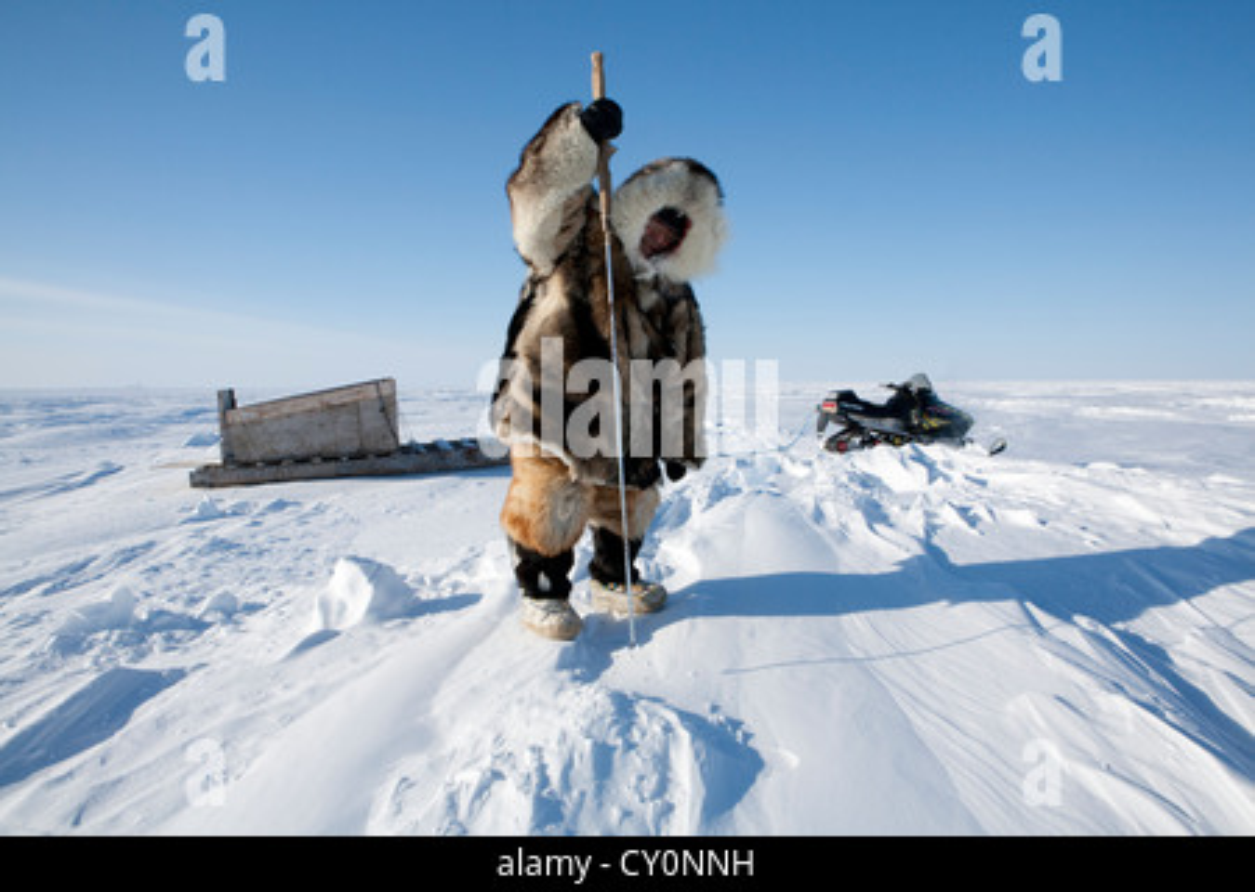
**Which one's nearer, the long wooden pole or the spot at (584,767)?**
spot at (584,767)

**So how far is the fur trousers near (564,522) from the spot at (539,327), in centimetres?**
73

**How much distance separates the camera from the person in fur parka, in centimetres?**
227

**The fur trousers — depth, in centimetres?**
241

**Tell me how far into the scene the spot at (539,327) sits, measured from the camera. Answer in centimetres.**
229

**At what distance from the camera does the spot at (673,224) appear, in centimetres?**
254

